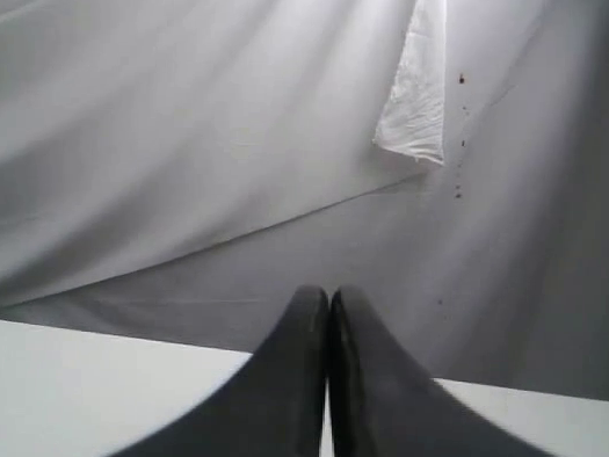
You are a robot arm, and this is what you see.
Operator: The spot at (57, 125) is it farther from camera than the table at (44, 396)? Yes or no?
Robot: yes
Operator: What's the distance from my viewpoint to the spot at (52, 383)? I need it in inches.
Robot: About 28 inches from the camera.
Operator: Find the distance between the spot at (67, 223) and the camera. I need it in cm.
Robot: It's about 131 centimeters away.
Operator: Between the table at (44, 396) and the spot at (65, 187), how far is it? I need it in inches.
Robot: It comes to 29 inches.
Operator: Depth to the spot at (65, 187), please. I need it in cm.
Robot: It's 130 centimeters away.
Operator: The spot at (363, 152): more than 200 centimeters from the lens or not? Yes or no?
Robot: no
